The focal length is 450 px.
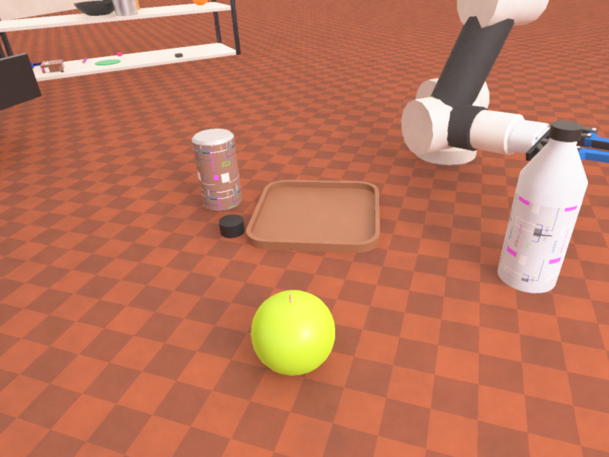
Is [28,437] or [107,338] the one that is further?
[107,338]

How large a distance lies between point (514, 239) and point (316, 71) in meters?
1.20

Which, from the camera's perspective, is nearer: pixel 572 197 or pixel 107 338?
pixel 572 197

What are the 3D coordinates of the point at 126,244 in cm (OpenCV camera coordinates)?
(-26.7, 2.3, 67.6)

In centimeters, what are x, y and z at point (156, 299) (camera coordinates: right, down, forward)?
(-18.5, 8.9, 56.4)

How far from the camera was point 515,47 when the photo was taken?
1.78 m

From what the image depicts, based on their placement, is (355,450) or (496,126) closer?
(355,450)

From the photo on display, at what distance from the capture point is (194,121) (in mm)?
1160

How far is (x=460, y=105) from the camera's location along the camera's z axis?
722mm

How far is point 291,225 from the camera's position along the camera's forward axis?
69.6 centimetres

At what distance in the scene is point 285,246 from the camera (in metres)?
0.64

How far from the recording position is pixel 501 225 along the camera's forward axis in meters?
0.68

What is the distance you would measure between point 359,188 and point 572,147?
0.37 m

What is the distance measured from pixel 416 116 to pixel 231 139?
304 mm

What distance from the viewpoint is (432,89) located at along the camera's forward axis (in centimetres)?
82.3

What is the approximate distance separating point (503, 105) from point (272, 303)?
991mm

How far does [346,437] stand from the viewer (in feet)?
1.29
